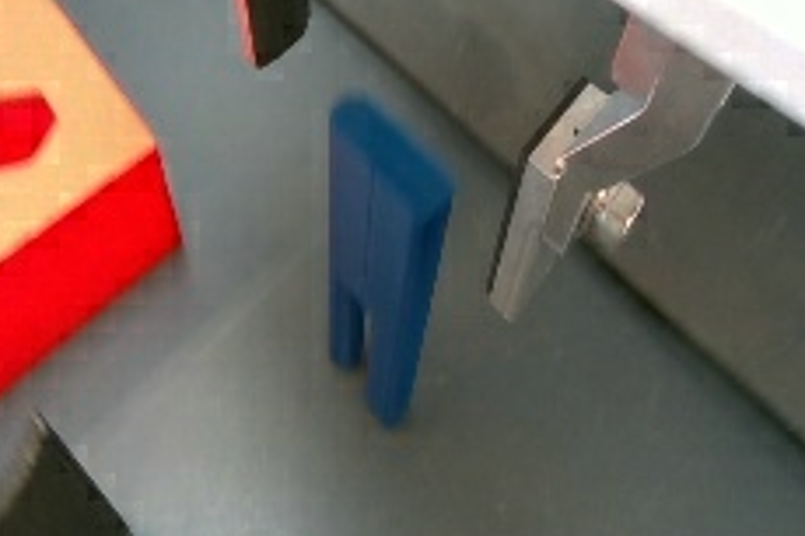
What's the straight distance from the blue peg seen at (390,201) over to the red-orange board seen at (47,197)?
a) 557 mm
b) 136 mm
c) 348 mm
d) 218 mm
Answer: b
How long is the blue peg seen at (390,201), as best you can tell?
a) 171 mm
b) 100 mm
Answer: b
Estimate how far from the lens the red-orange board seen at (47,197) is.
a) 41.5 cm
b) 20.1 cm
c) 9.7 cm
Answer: b
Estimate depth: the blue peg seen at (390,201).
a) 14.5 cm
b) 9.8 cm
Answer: a
